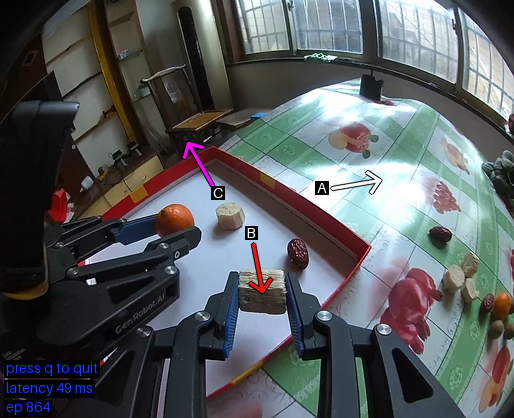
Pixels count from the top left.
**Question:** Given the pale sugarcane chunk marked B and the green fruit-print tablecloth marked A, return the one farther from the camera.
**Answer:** The green fruit-print tablecloth

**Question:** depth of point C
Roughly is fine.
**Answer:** 1.43m

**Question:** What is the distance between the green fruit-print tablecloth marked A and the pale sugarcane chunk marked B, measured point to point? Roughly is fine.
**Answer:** 0.24m

